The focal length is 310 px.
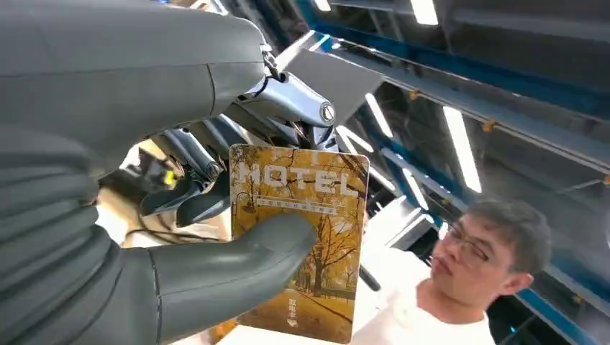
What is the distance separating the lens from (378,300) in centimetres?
51.4

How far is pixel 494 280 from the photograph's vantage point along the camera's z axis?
0.571 meters

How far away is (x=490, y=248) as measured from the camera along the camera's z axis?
1.835ft

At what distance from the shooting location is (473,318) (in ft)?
2.035

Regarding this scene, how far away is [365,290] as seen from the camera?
49.7 centimetres

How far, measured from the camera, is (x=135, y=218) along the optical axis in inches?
22.02

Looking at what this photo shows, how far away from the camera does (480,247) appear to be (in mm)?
571

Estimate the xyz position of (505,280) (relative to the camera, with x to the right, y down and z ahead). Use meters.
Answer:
(0.365, 0.194, 0.564)

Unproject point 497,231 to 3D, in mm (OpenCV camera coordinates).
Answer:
(344, 103, 554)

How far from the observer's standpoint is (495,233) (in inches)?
21.85

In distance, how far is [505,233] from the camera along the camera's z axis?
547 millimetres
